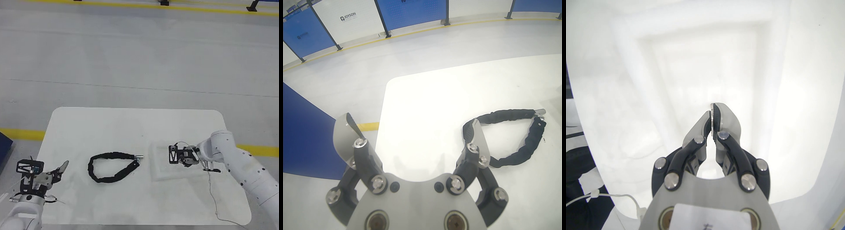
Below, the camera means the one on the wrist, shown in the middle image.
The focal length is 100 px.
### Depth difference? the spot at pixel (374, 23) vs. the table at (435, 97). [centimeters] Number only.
191.7

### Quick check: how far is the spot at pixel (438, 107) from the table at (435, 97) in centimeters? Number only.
4.9

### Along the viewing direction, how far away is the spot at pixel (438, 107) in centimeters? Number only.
37.2

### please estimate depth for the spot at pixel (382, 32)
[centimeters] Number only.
253.9

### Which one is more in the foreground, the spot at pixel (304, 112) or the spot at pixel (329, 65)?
spot at pixel (304, 112)

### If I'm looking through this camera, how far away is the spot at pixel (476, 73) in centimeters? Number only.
43.2

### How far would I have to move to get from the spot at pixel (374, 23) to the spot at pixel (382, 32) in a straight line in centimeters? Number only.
26.4

